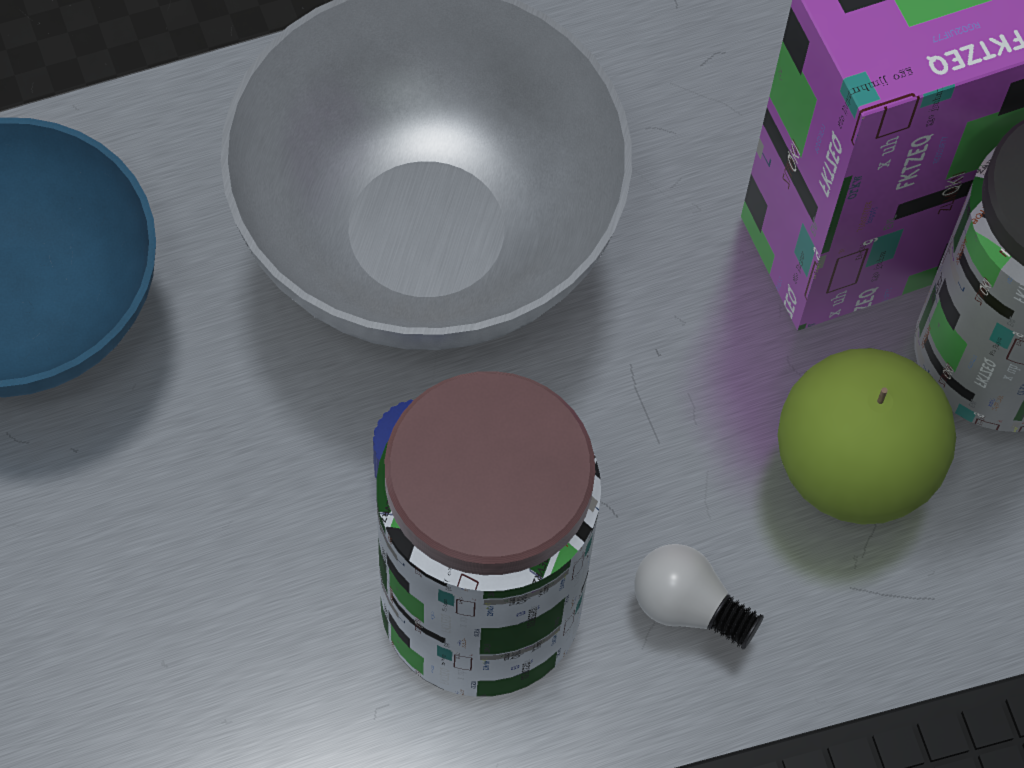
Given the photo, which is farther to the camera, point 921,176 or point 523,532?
point 921,176

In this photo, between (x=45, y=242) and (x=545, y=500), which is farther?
(x=45, y=242)

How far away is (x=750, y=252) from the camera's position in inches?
42.89

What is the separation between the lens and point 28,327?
1.06 m

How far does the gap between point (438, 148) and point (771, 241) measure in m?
0.16

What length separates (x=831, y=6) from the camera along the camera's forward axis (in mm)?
935

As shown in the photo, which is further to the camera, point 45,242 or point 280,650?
point 45,242

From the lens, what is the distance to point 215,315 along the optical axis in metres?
1.07

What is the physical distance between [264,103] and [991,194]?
317 millimetres

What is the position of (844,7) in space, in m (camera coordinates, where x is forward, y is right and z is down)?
(0.935, 0.126, -0.143)

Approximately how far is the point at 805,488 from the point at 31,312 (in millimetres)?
340

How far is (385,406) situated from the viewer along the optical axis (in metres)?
1.05

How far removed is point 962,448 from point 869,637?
0.10m

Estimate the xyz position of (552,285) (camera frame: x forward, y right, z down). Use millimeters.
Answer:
(1048, 17, -42)

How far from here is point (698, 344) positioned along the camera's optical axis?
106.9cm

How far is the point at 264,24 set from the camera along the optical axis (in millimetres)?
2150

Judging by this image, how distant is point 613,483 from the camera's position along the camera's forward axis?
1039mm

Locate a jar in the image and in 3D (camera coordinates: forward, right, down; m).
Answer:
(485, 532), at (0.871, -0.009, 0.053)
